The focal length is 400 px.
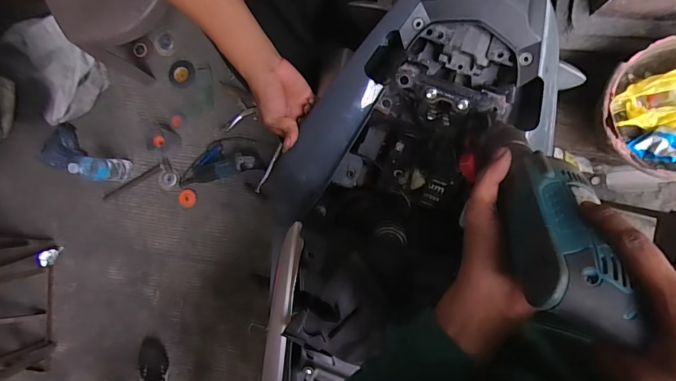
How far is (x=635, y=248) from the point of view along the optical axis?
0.263 m

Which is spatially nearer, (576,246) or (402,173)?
(576,246)

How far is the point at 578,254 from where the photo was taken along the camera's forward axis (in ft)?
0.908

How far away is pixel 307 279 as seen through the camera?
624 mm

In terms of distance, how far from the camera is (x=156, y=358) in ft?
4.718

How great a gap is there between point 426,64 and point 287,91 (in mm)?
196

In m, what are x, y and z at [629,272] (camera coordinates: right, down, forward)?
(0.196, 0.055, 0.267)

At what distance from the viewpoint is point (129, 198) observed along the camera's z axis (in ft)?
5.020

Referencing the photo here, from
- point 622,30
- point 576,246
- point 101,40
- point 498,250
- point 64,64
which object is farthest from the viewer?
point 64,64

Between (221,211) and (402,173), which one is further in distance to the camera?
(221,211)

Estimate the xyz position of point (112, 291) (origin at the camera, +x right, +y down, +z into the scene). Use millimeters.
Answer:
(-849, 380, 1495)

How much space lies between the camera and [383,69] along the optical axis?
0.533 m

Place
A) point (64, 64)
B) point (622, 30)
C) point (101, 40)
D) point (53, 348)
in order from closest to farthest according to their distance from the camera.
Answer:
point (622, 30) → point (101, 40) → point (64, 64) → point (53, 348)

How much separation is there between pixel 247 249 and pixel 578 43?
1.270m

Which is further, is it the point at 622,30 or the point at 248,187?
the point at 248,187

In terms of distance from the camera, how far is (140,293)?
151.2 centimetres

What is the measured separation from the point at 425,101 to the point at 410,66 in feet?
0.166

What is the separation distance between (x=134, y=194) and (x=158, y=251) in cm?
23.9

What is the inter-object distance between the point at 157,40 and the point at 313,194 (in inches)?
47.32

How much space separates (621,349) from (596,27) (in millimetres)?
1152

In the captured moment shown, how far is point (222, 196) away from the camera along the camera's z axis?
1.456 m

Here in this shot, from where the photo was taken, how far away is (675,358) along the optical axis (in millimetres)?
234

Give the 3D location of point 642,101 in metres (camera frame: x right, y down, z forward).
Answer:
(0.822, -0.241, 1.075)
